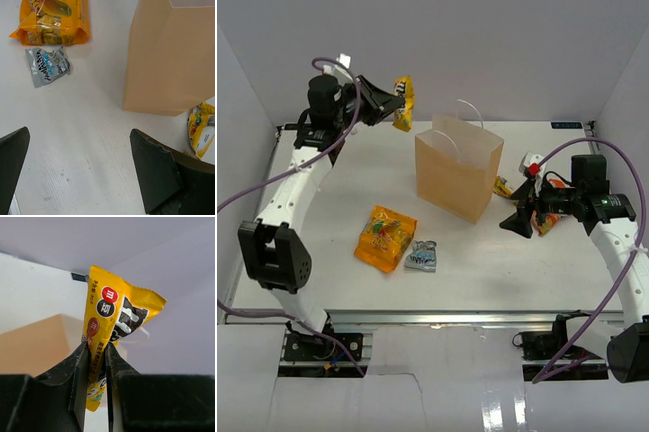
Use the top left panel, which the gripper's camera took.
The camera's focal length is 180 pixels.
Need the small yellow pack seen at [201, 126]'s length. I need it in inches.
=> 3.5
